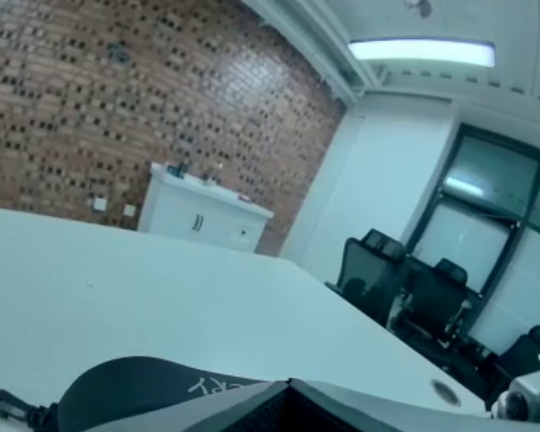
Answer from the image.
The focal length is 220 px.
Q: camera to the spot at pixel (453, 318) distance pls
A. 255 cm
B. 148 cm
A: B
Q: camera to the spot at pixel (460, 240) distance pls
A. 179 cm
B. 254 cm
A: A
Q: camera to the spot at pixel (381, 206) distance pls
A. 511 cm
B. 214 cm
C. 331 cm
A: B
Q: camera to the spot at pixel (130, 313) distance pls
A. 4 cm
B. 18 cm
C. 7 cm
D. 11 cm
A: B
